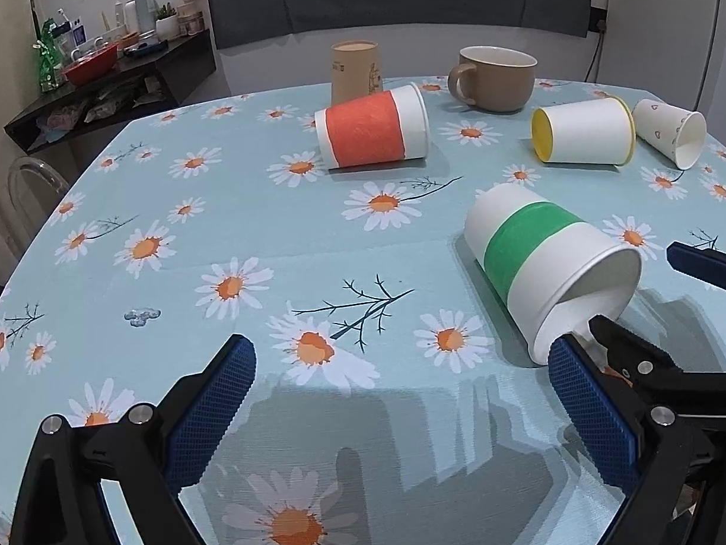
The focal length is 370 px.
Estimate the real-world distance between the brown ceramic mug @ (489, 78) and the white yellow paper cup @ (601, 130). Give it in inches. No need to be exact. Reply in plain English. As the crow flies, the brown ceramic mug @ (489, 78) to the white yellow paper cup @ (601, 130) is 6 inches.
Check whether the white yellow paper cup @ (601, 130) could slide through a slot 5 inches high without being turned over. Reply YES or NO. YES
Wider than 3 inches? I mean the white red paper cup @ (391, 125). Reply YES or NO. NO
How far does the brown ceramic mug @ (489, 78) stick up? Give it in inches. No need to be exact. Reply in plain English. The brown ceramic mug @ (489, 78) rises 3 inches from the table.
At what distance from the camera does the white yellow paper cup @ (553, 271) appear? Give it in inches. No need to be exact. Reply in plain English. As far as I can tell, the white yellow paper cup @ (553, 271) is 6 inches from the camera.
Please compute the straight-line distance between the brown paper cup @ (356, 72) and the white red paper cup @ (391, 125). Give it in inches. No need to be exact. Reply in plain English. The segment joining the brown paper cup @ (356, 72) and the white red paper cup @ (391, 125) has a length of 5 inches.
